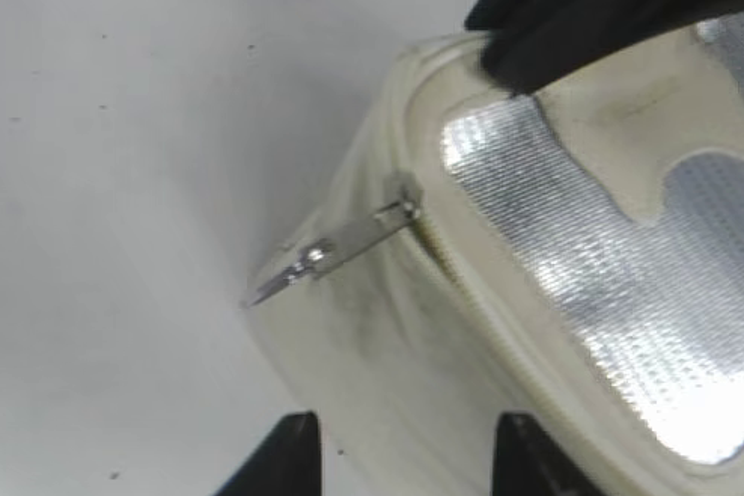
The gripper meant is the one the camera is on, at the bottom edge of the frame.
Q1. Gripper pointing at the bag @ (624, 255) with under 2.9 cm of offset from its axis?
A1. no

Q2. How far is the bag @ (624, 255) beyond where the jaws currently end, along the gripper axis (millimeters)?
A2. around 82 mm

